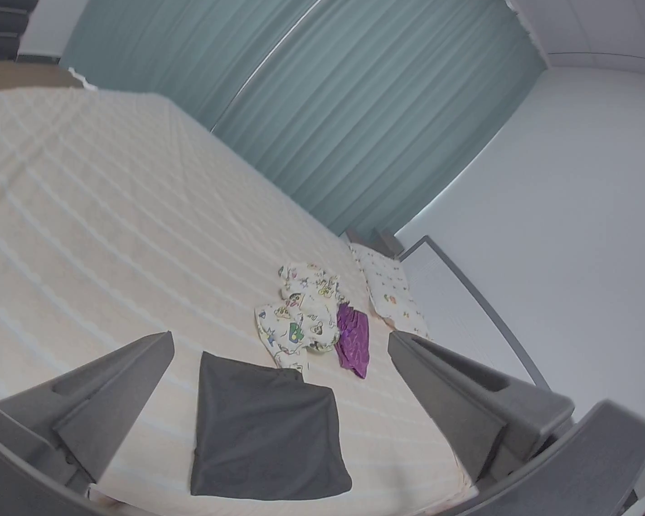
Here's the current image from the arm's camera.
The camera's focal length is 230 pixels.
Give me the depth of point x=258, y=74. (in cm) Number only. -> 124
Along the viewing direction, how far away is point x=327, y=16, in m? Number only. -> 1.07
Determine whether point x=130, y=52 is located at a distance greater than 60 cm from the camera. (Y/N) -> Y
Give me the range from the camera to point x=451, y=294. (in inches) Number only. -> 53
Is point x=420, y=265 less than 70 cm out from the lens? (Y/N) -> N
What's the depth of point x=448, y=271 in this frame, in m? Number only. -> 1.46
